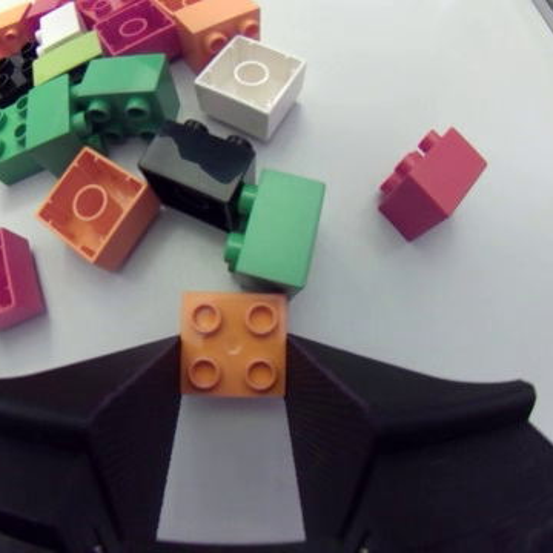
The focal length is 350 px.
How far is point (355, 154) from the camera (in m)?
0.132
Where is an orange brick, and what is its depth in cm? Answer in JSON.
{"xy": [234, 341], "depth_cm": 9.9}
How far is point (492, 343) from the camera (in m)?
0.110
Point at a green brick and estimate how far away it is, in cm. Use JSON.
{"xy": [277, 228], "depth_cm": 9.4}
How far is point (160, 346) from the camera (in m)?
0.086
